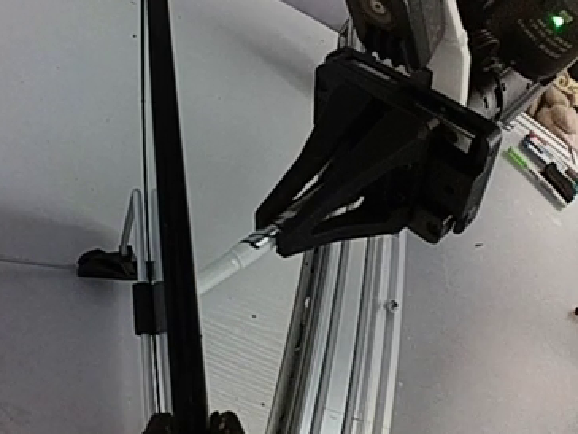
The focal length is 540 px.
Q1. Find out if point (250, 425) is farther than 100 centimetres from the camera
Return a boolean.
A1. false

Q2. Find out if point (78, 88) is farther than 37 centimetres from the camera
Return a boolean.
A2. true

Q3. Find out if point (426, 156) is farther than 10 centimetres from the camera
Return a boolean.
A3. true

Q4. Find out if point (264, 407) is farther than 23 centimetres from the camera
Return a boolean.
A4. true

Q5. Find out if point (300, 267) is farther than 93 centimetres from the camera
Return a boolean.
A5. false

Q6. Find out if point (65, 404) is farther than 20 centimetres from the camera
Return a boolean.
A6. true

